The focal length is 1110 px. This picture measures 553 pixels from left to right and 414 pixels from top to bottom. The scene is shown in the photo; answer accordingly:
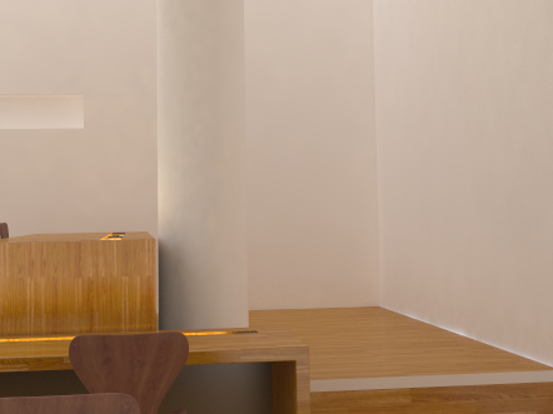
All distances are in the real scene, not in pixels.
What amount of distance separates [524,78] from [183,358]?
7.95ft

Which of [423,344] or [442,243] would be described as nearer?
[423,344]

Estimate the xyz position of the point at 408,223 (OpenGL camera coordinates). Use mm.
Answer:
(906, -108, -7637)

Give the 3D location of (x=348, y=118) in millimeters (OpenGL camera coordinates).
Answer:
(558, 689, -8563)

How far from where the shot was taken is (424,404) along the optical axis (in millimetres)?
4855

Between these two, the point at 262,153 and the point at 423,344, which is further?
the point at 262,153

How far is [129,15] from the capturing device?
836 cm

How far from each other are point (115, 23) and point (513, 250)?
13.2 ft

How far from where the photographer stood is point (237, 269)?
527 cm

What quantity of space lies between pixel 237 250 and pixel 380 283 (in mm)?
3444

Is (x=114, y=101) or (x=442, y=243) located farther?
(x=114, y=101)

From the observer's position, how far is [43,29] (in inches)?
326

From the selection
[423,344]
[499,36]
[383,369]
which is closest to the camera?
[383,369]

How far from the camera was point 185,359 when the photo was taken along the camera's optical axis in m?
3.74

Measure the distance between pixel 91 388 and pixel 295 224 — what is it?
4882 millimetres

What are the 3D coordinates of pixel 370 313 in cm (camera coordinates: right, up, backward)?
(67, -75, -798)

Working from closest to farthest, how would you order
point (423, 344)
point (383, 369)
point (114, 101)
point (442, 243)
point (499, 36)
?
point (383, 369) → point (499, 36) → point (423, 344) → point (442, 243) → point (114, 101)

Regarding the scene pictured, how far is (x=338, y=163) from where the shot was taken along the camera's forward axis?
8.55 m

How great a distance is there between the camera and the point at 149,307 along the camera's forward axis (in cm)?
473

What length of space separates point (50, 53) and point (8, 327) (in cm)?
402

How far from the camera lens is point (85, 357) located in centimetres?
369

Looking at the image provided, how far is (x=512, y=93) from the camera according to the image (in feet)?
17.9

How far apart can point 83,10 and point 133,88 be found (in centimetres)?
70
